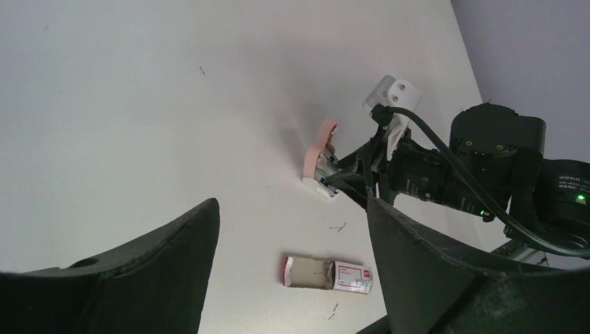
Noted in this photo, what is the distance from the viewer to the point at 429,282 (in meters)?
0.080

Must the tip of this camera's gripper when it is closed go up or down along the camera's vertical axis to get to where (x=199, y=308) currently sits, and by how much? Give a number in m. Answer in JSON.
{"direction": "down", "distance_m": 0.038}

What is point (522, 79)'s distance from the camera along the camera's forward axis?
735 mm

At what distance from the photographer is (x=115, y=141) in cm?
33.1

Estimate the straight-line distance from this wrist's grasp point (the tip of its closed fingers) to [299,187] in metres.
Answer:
0.287

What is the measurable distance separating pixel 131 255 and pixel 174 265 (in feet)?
0.055

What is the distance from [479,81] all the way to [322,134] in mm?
647

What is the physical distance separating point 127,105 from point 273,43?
0.236 meters

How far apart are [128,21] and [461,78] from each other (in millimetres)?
717

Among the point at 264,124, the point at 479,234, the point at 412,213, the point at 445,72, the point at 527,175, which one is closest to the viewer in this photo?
the point at 527,175

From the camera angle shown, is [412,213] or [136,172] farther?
[412,213]

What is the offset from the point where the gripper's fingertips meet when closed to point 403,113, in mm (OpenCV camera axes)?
(103, -70, 136)

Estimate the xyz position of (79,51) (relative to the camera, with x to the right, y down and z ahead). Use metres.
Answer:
(-0.244, -0.133, 0.332)

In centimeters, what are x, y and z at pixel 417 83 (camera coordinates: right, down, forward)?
(25.5, -18.5, 63.8)

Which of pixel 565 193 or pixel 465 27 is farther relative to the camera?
pixel 465 27

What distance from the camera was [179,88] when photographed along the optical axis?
1.245 ft

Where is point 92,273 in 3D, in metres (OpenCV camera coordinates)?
(-0.041, 0.021, 0.060)

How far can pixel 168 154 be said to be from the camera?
35.6cm

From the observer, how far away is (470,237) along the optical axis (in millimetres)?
617

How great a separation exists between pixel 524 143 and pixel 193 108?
1.149 feet

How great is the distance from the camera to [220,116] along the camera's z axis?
15.72 inches

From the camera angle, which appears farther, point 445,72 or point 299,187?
point 445,72

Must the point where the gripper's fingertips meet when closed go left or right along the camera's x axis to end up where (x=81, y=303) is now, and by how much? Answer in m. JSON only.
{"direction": "left", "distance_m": 0.037}

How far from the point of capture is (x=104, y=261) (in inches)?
2.93

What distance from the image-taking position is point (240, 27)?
1.460 feet

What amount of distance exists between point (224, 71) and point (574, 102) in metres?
0.760

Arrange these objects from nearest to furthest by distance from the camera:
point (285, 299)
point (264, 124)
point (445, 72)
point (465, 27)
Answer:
point (285, 299), point (264, 124), point (445, 72), point (465, 27)
